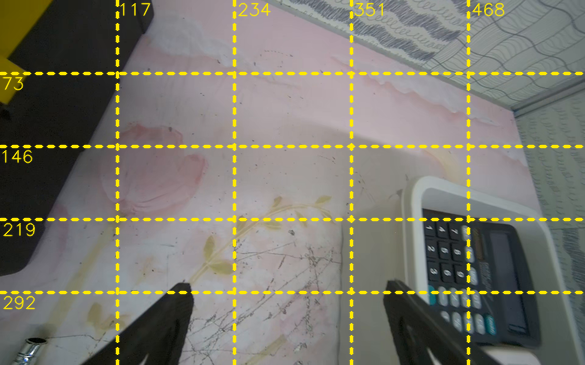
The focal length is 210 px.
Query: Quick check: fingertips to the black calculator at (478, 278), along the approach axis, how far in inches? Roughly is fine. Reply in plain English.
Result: Approx. 4 inches.
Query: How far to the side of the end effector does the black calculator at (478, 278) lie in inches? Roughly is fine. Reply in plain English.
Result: 9 inches right.
